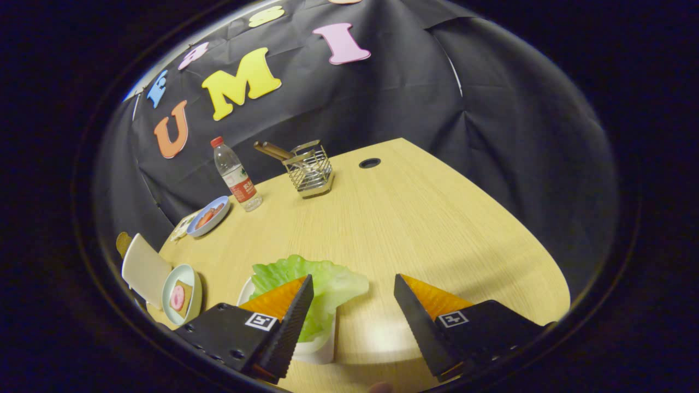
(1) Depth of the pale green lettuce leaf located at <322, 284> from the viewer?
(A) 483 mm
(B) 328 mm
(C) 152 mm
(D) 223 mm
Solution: C
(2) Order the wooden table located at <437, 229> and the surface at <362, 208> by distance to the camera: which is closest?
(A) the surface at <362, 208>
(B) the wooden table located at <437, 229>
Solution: B
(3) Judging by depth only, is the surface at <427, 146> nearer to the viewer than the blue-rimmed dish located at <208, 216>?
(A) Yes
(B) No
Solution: B
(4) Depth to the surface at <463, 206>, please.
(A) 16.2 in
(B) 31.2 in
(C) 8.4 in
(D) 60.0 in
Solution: C
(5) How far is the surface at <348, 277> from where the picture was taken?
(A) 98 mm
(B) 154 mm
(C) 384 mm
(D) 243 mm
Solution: B
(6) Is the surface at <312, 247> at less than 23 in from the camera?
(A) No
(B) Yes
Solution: B
